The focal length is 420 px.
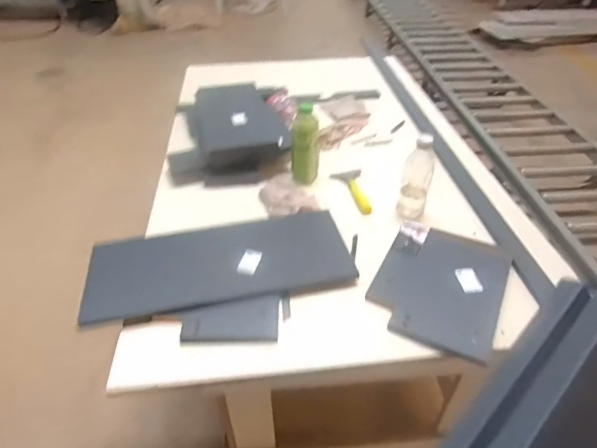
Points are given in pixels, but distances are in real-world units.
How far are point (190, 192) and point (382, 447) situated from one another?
0.945 metres

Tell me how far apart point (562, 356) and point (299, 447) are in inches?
42.16

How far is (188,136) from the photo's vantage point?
148.5cm

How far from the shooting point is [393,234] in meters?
1.061

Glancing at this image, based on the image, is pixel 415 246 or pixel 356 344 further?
pixel 415 246

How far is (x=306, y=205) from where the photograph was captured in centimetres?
119.4

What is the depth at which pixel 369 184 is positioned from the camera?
123.8 centimetres

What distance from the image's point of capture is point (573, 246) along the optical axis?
1.794 m

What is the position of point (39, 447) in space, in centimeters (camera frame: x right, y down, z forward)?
(-80.9, 69.9, 130.4)

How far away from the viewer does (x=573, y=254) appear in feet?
5.885

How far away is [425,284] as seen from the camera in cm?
93.0

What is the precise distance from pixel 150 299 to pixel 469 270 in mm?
716

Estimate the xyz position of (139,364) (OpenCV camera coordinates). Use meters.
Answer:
(-0.301, 0.265, 0.788)

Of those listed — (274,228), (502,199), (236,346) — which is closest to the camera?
(236,346)

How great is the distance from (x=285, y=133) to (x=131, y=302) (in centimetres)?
79.4

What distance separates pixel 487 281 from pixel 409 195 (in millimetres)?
332

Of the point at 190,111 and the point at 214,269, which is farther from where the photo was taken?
the point at 190,111

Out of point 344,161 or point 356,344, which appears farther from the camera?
point 344,161

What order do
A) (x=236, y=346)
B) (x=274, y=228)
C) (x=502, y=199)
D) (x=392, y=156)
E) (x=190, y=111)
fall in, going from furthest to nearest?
(x=190, y=111), (x=392, y=156), (x=502, y=199), (x=274, y=228), (x=236, y=346)

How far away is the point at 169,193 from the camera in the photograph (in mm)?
1262

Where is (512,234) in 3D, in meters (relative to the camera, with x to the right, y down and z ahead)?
(0.538, 0.025, 1.048)

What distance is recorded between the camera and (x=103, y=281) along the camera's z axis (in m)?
0.925

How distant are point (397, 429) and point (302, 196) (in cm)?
79.0
